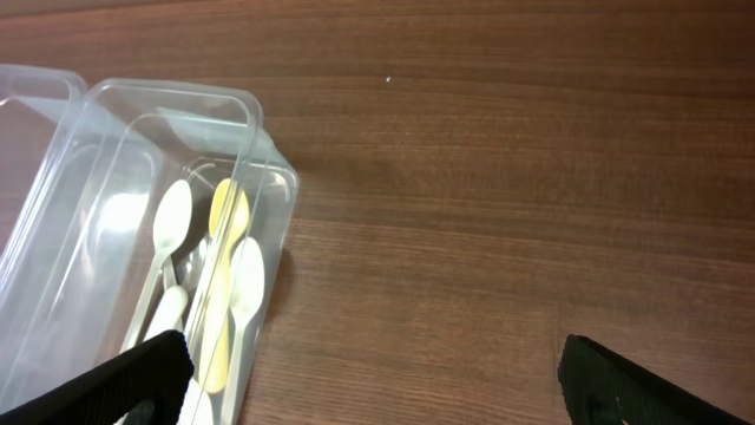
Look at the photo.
fingers closest to the spoon near (x=248, y=265) or the container near (x=139, y=135):
The spoon.
lateral gap from the jaws to the yellow utensil near (x=214, y=355):
Left: 0.117 m.
forward end effector travel left to the yellow utensil near (x=214, y=355):
0.135 m.
